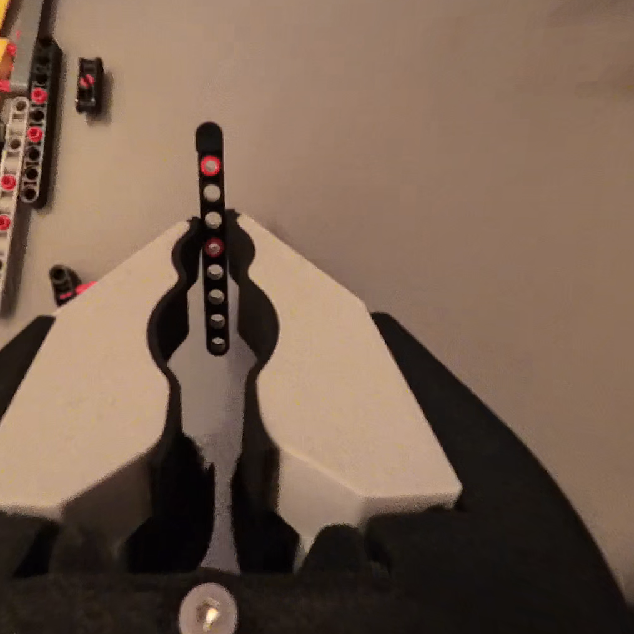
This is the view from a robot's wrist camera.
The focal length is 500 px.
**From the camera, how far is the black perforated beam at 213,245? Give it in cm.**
around 13.9cm

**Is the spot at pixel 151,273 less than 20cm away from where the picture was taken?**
yep

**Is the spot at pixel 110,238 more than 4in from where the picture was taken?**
yep

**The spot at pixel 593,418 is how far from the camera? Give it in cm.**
around 19.4cm

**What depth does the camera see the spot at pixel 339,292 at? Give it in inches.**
around 4.1in

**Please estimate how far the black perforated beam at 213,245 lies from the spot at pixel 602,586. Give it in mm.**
around 107mm

